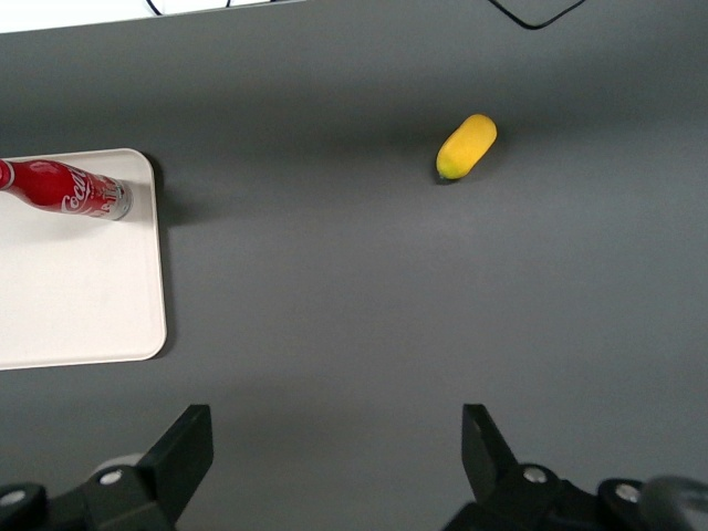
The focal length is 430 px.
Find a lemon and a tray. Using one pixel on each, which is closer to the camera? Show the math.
Lemon: at (466, 146), depth: about 48.5 cm
Tray: at (77, 299), depth: about 54.5 cm
Comparison: 48.5 < 54.5
Answer: lemon
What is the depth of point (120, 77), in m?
0.54
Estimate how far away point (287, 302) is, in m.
0.54
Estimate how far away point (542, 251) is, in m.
0.53
